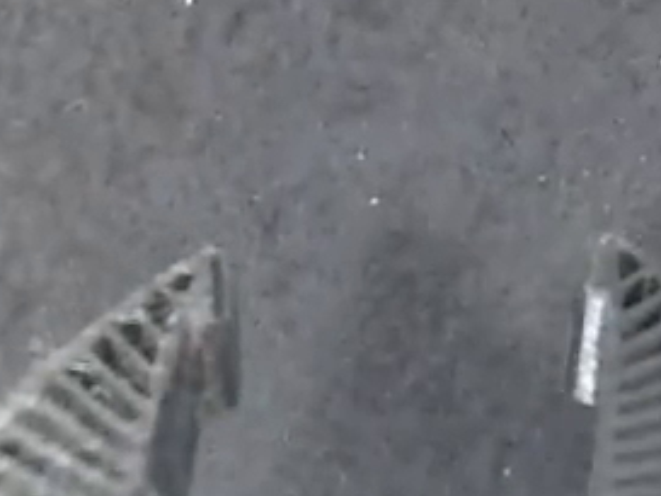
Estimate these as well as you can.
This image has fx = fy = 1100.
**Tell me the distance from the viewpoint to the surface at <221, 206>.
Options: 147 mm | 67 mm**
147 mm

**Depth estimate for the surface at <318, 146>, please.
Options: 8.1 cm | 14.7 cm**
14.7 cm

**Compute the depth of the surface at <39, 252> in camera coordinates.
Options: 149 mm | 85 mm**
149 mm

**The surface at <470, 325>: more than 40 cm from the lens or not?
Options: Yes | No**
No

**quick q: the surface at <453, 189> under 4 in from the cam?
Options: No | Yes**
No

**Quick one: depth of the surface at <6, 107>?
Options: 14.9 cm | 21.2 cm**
14.9 cm

